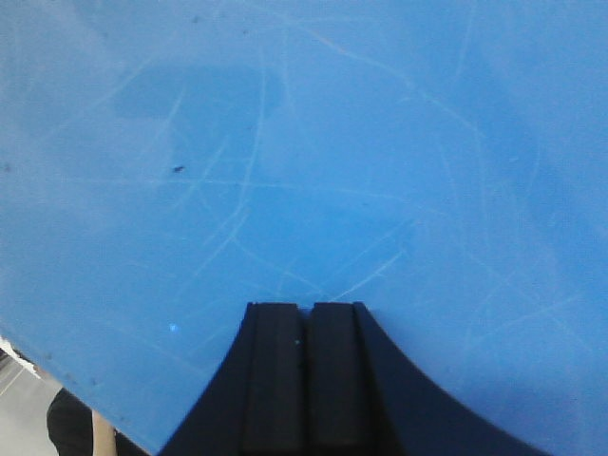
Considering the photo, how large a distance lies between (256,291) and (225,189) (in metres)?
0.026

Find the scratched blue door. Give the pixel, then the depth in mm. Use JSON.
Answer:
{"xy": [305, 142], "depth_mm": 110}

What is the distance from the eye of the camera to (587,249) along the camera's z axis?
115mm

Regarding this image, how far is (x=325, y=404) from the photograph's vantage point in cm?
8.2

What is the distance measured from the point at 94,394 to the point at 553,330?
11.9cm

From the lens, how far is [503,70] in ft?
0.345

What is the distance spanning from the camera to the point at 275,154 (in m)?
0.111

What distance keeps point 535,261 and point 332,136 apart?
0.058 m

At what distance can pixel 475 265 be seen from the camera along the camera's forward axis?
0.115m

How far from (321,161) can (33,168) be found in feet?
0.227

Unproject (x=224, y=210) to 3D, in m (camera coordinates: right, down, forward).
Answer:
(-0.019, -0.001, 0.114)

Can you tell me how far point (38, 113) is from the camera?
111 millimetres

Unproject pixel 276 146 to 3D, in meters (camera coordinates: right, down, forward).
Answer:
(-0.006, -0.016, 0.111)

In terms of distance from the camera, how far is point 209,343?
0.392 ft

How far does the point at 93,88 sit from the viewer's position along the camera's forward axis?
0.359ft
